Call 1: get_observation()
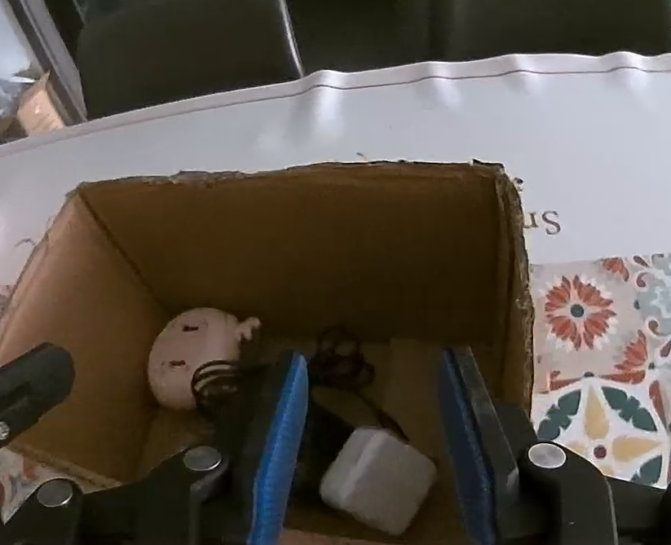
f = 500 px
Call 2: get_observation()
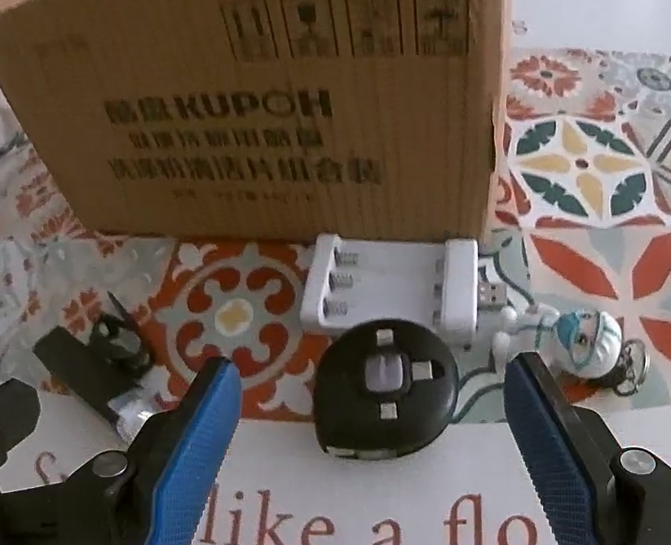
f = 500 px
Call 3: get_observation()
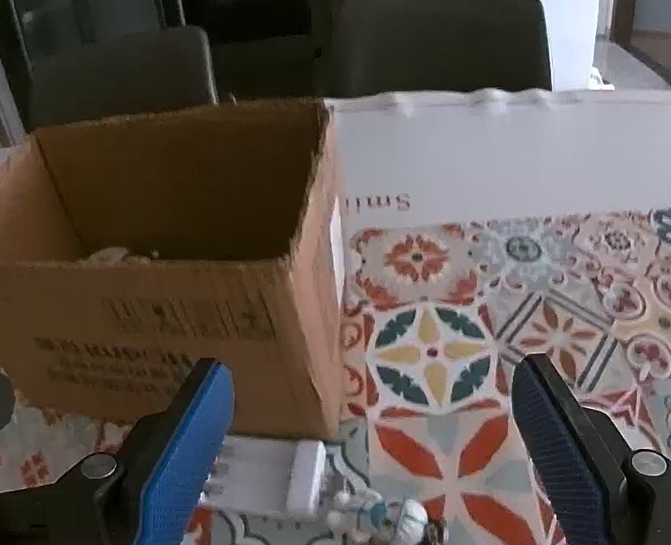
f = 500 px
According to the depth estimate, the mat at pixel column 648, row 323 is 0.324 m from the camera.
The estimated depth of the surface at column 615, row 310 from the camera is 0.338 m.
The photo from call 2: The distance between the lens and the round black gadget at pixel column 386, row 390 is 0.173 m.
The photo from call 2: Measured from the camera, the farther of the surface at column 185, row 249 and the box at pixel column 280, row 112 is the surface at column 185, row 249.
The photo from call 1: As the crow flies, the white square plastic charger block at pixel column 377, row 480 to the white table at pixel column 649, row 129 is 0.398 m.
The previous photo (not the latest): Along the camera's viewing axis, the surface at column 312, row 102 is 0.174 m out.
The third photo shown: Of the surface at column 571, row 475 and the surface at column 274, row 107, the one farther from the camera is the surface at column 274, row 107.
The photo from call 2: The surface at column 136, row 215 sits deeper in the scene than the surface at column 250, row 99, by 0.079 m.
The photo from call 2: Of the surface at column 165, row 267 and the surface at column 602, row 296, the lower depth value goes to the surface at column 602, row 296.
